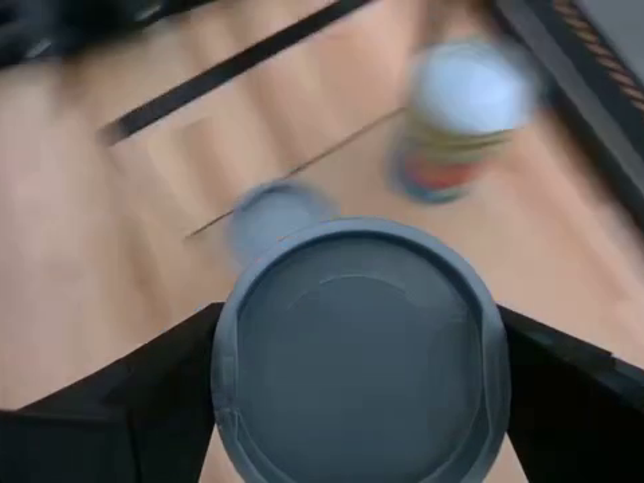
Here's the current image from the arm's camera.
Of the surface at (85, 365) and the surface at (344, 86), which is a longer way from the camera? -> The surface at (344, 86).
Of the surface at (592, 227) and the surface at (596, 20), which is a longer way from the camera? -> The surface at (596, 20).
Of the surface at (425, 28) and the surface at (152, 260), which is a longer way from the camera? -> The surface at (425, 28).
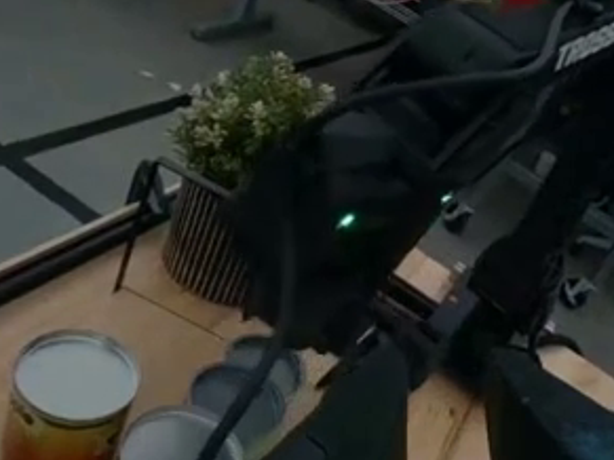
Of the surface at (108, 161) and the surface at (496, 199), which is a longer way from the camera? -> The surface at (496, 199).
Of the surface at (119, 127) and the surface at (517, 323), which is a longer way from the camera? -> The surface at (119, 127).
Of the surface at (41, 106) and the surface at (163, 420), which is a longer way from the camera? -> The surface at (41, 106).
